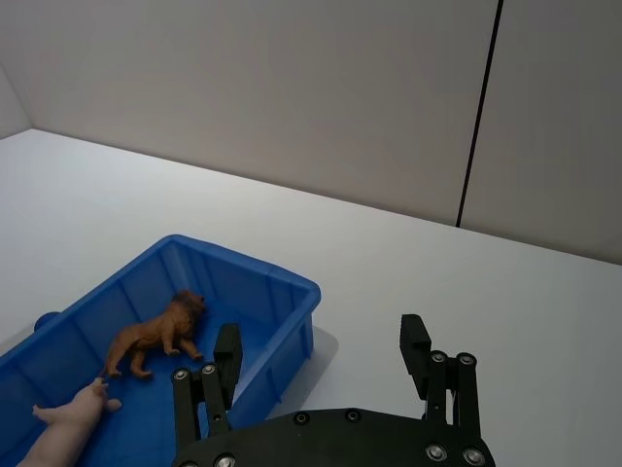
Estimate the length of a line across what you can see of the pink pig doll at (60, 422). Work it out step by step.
True size ≈ 4.2 cm
Edges: (42, 408), (85, 443)
Size in the image = √((85 - 42)² + (443 - 408)²) = 55 px
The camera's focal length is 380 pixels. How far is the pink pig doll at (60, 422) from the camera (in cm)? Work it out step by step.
Distance from the camera = focal length · true size / size in the image = 380 · 4.2 / 55 = 29.0 cm
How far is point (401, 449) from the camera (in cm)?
10.6
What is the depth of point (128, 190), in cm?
62.3
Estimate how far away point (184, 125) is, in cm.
64.0
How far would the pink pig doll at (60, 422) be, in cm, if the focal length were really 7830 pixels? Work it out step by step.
Distance from the camera = focal length · true size / size in the image = 7830 · 4.2 / 55 = 597.9 cm
